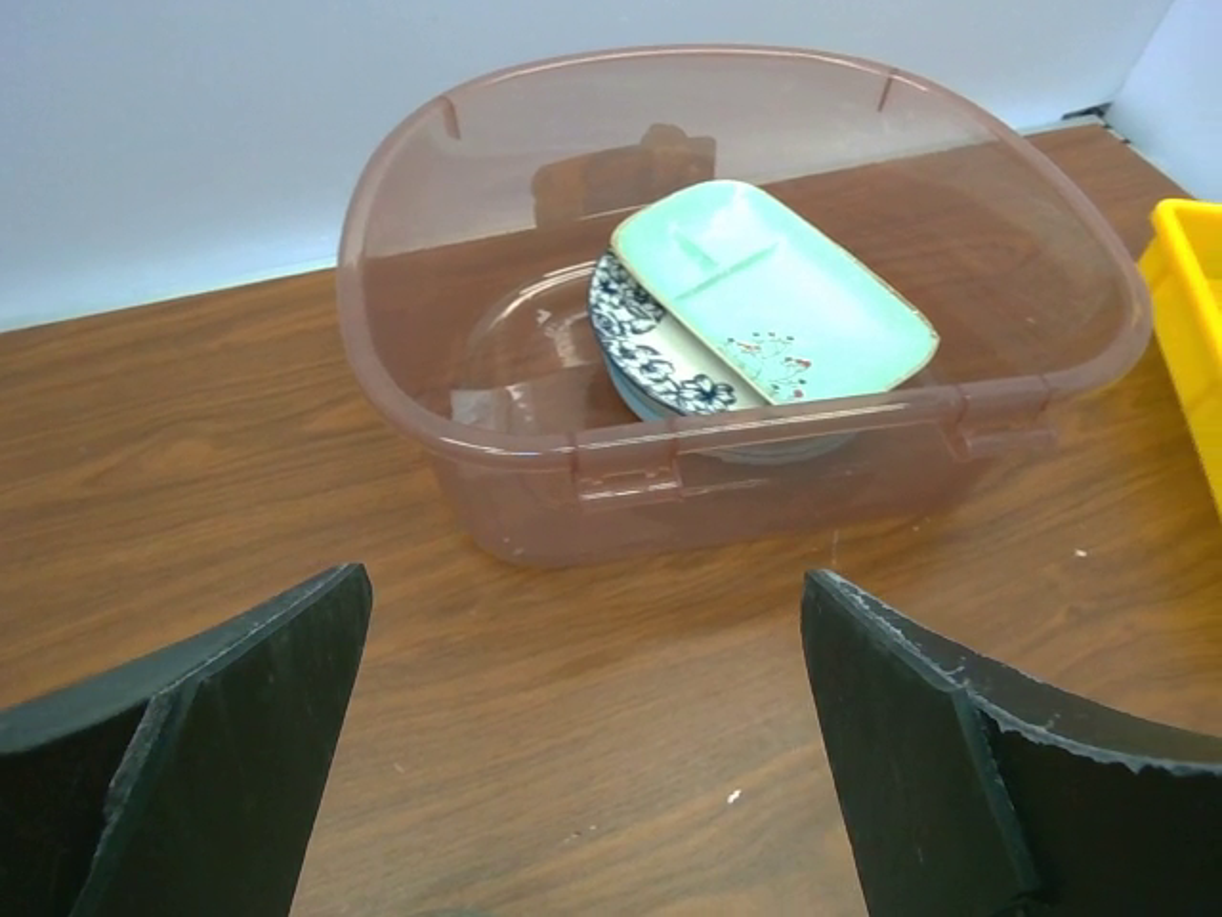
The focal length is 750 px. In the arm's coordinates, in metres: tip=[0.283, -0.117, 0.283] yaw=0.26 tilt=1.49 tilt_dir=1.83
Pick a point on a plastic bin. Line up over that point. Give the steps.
Plastic bin: at (493, 195)
Spot straight below the gripper: (592, 846)
Error right in the image: about -0.074 m
Error up in the image: about 0.393 m
Image right, in the arm's axes = (cos(yaw), sin(yaw)) = (cos(0.26), sin(0.26)) = (0.966, 0.257)
Image up, in the arm's axes = (-sin(yaw), cos(yaw)) = (-0.257, 0.966)
Move = error right * image right + error up * image up = -0.074 * (0.966, 0.257) + 0.393 * (-0.257, 0.966) = (-0.172, 0.361) m
New position = tip + move = (0.283, -0.117) + (-0.172, 0.361) = (0.111, 0.244) m
Length of the move = sqrt((-0.172)^2 + 0.361^2) = 0.400 m
Lined up before moving (within 0.02 m)? 0.400 >= 0.02, so no
